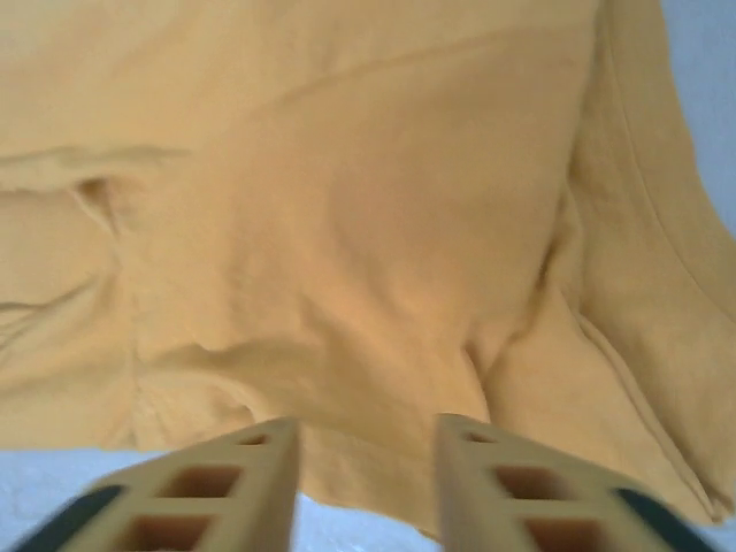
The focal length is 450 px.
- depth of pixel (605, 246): 15 centimetres.
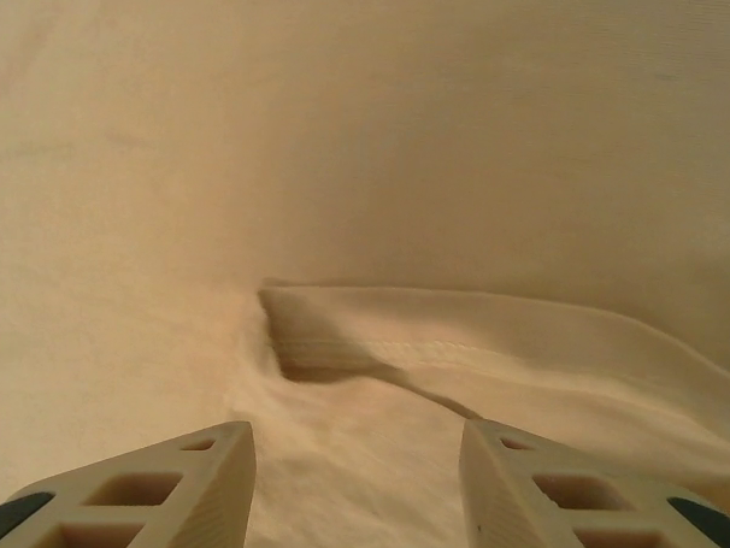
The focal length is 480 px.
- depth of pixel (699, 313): 11 centimetres.
